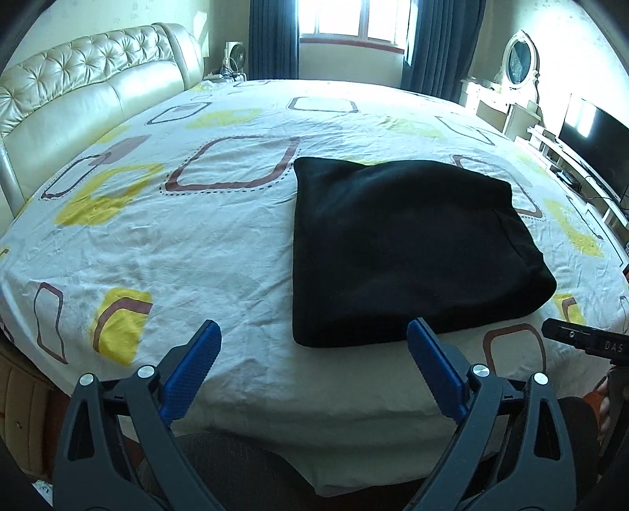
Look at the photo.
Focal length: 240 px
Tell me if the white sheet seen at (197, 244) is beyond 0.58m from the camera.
No

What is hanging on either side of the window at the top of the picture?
Dark blue curtains are hanging there.

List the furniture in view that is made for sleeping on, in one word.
Bed

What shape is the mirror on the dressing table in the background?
Oval

